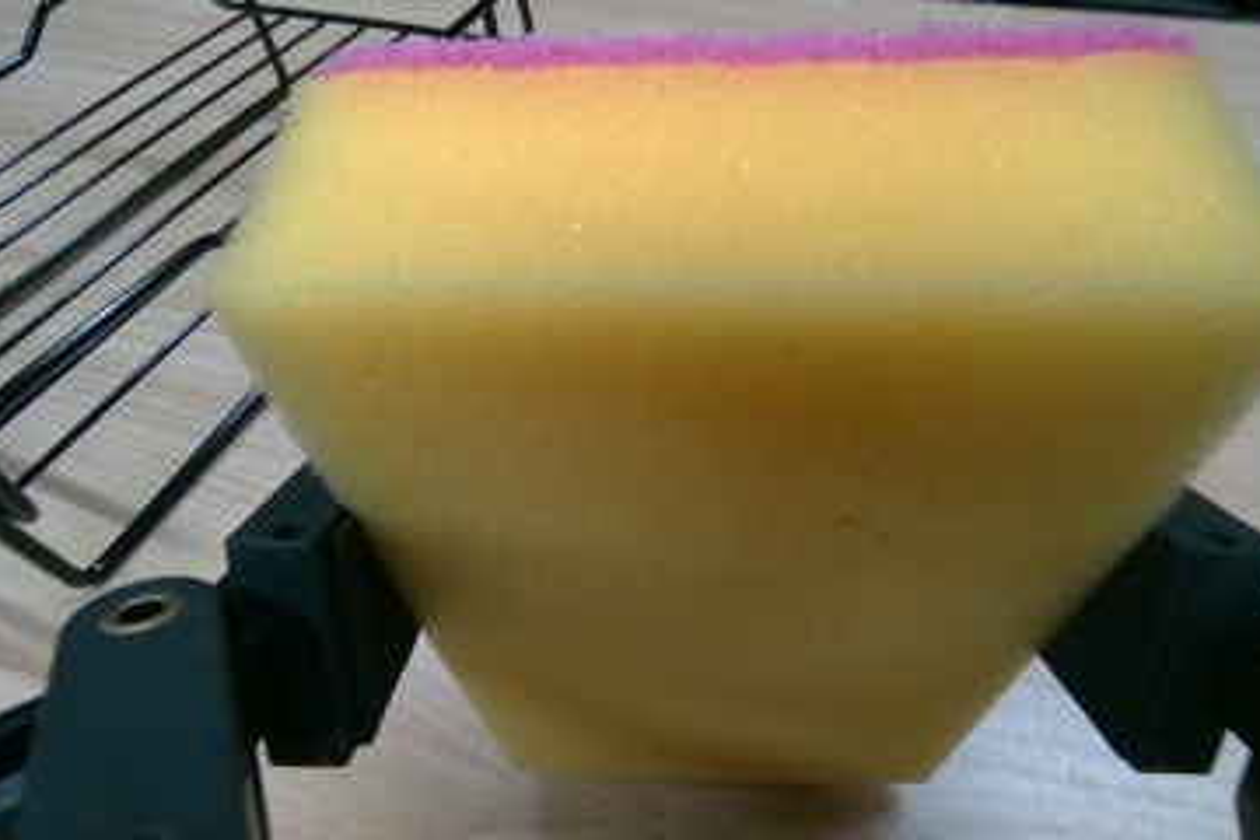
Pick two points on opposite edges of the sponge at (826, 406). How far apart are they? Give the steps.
Real size ≈ 5.8 cm
Opposite edges: (288, 421), (1246, 395)
Apparent size = √((1246 − 288)² + (421 − 395)²) = 958 px
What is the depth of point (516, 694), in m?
0.09
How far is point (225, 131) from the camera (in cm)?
28.7
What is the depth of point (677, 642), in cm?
7.3
